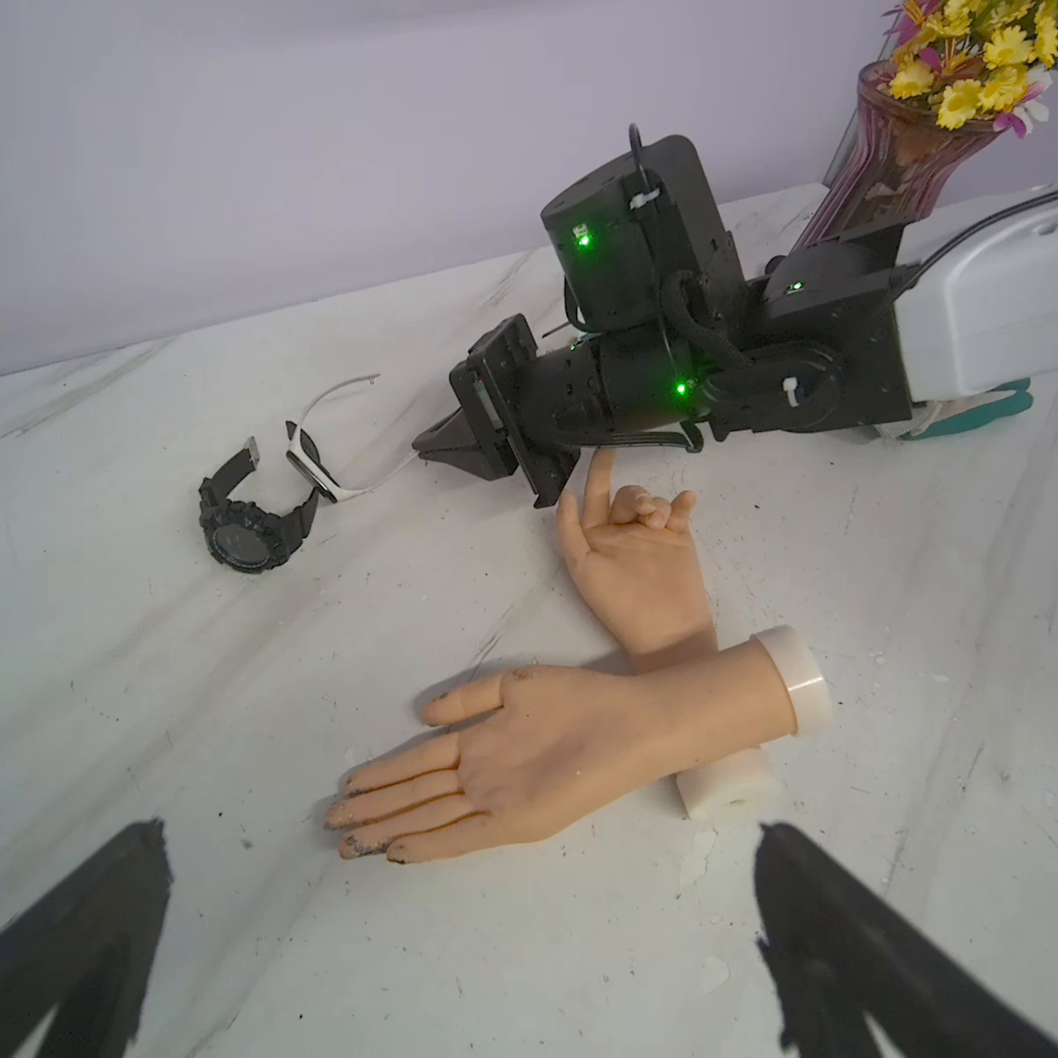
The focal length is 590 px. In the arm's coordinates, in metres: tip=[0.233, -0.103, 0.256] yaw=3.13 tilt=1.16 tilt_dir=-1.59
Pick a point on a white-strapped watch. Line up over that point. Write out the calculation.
White-strapped watch: pixel (313, 462)
Spot straight below the gripper: (460, 980)
Gap right in the picture ≈ -0.115 m
Gap up in the picture ≈ 0.305 m
Picture right, in the arm's axes = (cos(yaw), sin(yaw)) = (cos(3.13), sin(3.13)) = (-1.000, 0.012)
Picture up, in the arm's axes = (-sin(yaw), cos(yaw)) = (-0.012, -1.000)
Move = gap right × picture right + gap up × picture up = -0.115 × (-1.000, 0.012) + 0.305 × (-0.012, -1.000) = (0.111, -0.306) m
Goal = tip + move = (0.233, -0.103) + (0.111, -0.306) = (0.344, -0.409) m
Length of the move = √(0.111² + (-0.306)²) = 0.326 m
Lined up before the move (within 0.02 m)? 0.326 ≥ 0.02, so no
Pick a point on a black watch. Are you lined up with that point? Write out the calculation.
Black watch: pixel (244, 540)
Spot straight below the gripper: (460, 980)
Gap right in the picture ≈ -0.143 m
Gap up in the picture ≈ 0.217 m
Picture right, in the arm's axes = (cos(yaw), sin(yaw)) = (cos(3.13), sin(3.13)) = (-1.000, 0.012)
Picture up, in the arm's axes = (-sin(yaw), cos(yaw)) = (-0.012, -1.000)
Move = gap right × picture right + gap up × picture up = -0.143 × (-1.000, 0.012) + 0.217 × (-0.012, -1.000) = (0.140, -0.219) m
Goal = tip + move = (0.233, -0.103) + (0.140, -0.219) = (0.373, -0.322) m
Length of the move = √(0.140² + (-0.219)²) = 0.260 m
Lined up (within 0.02 m)? 0.260 ≥ 0.02, so no
